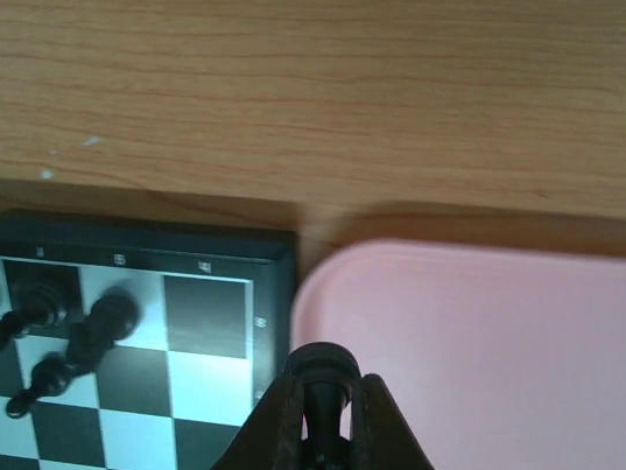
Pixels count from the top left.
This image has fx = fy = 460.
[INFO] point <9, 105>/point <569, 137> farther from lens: point <9, 105>
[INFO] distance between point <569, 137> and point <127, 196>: 16 centimetres
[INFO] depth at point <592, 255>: 16 centimetres
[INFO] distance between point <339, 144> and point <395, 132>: 2 centimetres
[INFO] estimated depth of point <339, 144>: 16 centimetres
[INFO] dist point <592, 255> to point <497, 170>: 5 centimetres
